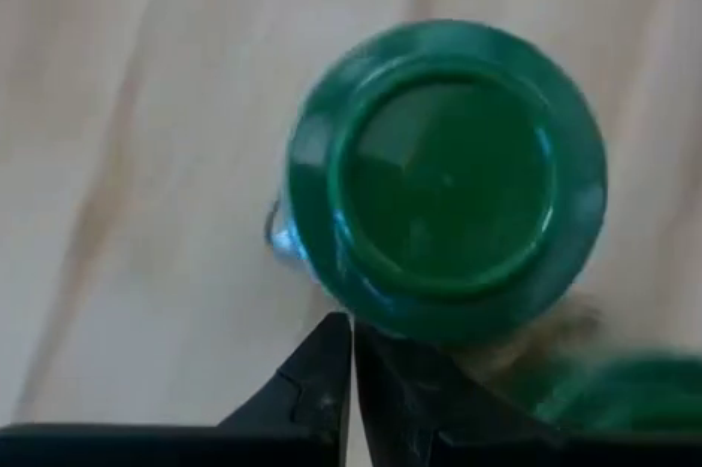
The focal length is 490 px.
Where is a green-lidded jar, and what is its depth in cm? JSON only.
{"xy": [444, 196], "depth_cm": 6.1}
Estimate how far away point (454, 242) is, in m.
0.06
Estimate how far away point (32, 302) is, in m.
0.17
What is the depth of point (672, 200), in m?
0.17
